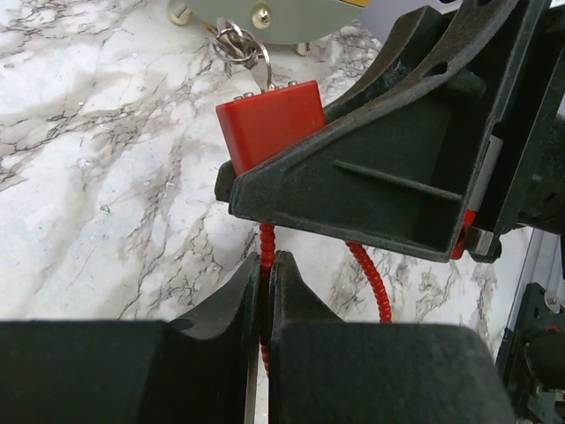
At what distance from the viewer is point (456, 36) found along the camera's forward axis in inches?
4.77

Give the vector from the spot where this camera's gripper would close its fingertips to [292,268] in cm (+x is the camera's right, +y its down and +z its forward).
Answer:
(1.0, 0.0, -2.9)

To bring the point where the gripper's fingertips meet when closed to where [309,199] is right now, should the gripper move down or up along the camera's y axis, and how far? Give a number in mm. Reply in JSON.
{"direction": "up", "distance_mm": 24}

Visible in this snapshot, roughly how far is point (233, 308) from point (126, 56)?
350 millimetres

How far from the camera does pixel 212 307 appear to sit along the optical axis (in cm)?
8.6

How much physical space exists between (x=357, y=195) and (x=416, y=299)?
1.003 feet

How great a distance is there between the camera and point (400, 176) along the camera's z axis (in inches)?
4.94

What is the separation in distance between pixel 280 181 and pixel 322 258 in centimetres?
25.4

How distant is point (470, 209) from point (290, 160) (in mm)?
73

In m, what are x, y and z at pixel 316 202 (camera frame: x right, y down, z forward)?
(0.010, -0.005, 0.116)

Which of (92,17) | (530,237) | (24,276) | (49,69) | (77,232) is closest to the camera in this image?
(24,276)

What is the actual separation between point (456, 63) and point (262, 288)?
0.097 m

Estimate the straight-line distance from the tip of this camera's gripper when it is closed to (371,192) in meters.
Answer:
0.053

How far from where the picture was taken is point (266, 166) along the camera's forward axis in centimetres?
10.6

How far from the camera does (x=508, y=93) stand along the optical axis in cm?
11.9

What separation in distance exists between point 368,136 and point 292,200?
0.035 metres

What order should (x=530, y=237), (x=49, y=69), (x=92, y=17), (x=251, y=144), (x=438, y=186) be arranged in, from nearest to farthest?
1. (x=251, y=144)
2. (x=438, y=186)
3. (x=49, y=69)
4. (x=92, y=17)
5. (x=530, y=237)

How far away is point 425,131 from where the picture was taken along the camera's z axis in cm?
12.6

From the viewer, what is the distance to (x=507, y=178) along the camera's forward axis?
12.5 cm

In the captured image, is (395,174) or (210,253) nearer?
(395,174)

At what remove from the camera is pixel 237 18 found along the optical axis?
0.363 m

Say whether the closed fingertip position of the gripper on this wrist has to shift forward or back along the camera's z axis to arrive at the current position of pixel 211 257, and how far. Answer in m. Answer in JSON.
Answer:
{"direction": "forward", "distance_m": 0.159}

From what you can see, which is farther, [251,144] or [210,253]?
[210,253]

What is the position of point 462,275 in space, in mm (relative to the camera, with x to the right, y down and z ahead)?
(218, 72, 424)

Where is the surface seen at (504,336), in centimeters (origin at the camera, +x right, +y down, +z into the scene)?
(26.7, 14.6, 41.8)

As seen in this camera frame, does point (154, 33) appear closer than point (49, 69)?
No

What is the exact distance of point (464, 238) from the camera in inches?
5.14
